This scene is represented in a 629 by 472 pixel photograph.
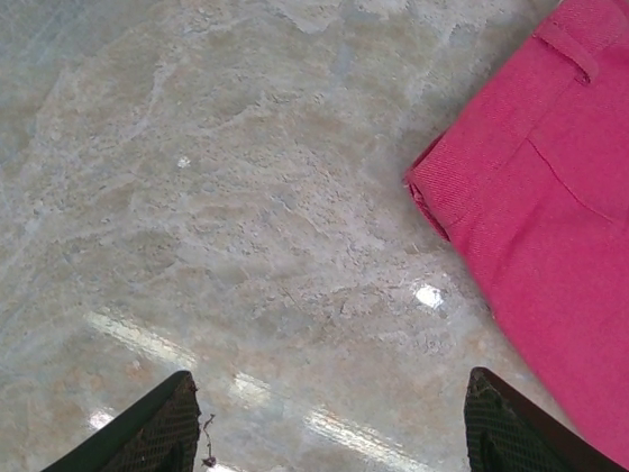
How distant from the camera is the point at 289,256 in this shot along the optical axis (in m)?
0.261

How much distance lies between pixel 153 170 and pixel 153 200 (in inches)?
0.67

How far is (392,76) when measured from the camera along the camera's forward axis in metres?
0.271

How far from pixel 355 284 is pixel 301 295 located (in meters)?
0.033

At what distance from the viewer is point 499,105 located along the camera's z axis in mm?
256

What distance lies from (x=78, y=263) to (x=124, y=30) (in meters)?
0.132

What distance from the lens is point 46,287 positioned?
24.1 cm

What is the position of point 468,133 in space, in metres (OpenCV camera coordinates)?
(0.087, -0.058, 0.247)

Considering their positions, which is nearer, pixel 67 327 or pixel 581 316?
pixel 67 327

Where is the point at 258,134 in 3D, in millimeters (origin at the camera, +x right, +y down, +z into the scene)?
(-32, -59, 258)

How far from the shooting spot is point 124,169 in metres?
0.247

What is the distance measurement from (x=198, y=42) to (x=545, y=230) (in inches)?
9.23

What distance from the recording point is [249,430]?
0.843 ft

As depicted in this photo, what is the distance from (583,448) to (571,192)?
0.251m

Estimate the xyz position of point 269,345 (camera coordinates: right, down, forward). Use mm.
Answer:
(-27, 64, 259)

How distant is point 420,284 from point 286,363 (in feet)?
0.312

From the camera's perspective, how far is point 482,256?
9.99 inches

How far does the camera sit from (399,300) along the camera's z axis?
0.271 metres

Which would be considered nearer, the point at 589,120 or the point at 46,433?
the point at 46,433

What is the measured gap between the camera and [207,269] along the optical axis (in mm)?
254
